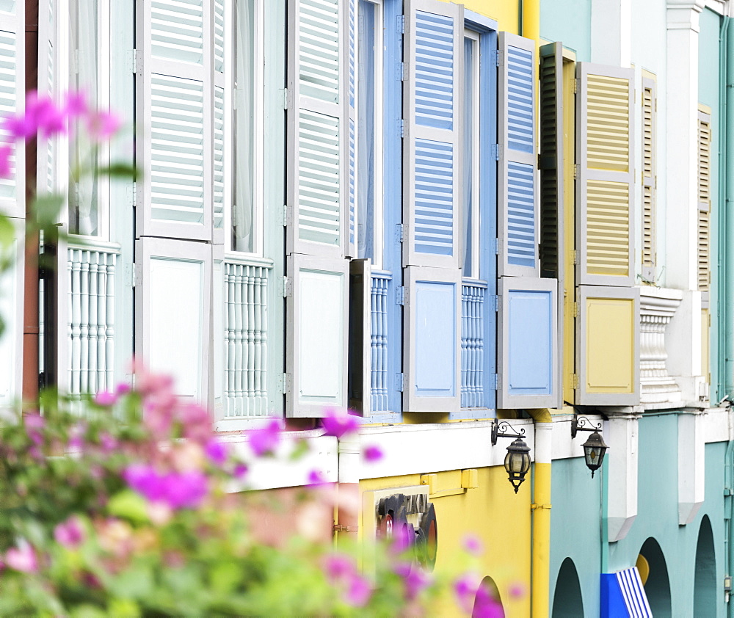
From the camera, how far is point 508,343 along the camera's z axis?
1737 cm

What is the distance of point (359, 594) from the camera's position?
2.58 m

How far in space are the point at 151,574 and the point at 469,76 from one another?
595 inches

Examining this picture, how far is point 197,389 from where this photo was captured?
1126 centimetres

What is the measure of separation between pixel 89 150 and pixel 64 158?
25.3 ft

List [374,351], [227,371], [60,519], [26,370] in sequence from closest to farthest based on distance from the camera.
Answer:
[60,519]
[26,370]
[227,371]
[374,351]

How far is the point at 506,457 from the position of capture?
17.0m

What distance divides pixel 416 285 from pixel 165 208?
161 inches

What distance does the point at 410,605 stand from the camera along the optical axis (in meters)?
2.86

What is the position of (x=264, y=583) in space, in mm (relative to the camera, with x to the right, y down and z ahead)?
(-113, 303, 2580)

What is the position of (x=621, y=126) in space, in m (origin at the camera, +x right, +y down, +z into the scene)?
(2.22, -1.60, 20.39)

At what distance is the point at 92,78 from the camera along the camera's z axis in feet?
35.8

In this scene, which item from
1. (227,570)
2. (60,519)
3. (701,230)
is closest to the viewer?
(227,570)

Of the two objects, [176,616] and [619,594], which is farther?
[619,594]

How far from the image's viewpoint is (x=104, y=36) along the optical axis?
11012 millimetres

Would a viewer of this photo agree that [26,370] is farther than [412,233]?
No

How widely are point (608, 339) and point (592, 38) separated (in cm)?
291

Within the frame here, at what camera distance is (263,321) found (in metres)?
12.8

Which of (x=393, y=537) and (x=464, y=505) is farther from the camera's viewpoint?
(x=464, y=505)

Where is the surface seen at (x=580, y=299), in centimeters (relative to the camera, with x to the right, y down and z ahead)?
(182, -8, 1985)

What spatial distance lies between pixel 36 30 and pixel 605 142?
1063cm

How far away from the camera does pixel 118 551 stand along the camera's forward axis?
2.44 meters

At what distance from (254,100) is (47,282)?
3.03 metres
